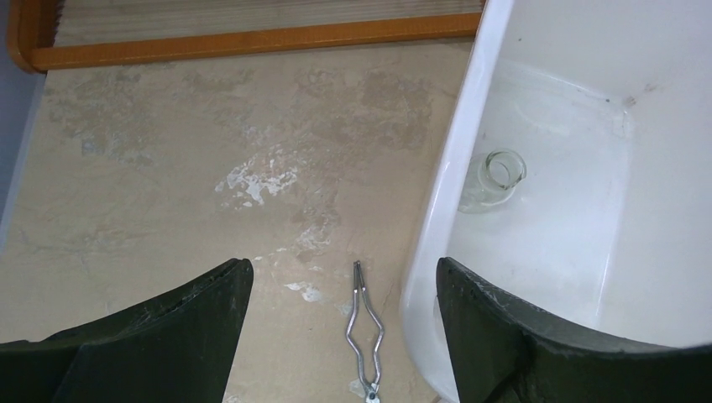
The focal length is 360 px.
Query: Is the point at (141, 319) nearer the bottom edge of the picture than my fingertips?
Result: yes
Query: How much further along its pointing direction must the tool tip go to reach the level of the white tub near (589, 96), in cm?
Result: about 26 centimetres
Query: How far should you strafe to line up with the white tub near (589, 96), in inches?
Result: 10 inches right
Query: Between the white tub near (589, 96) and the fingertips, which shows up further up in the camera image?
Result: the white tub near (589, 96)
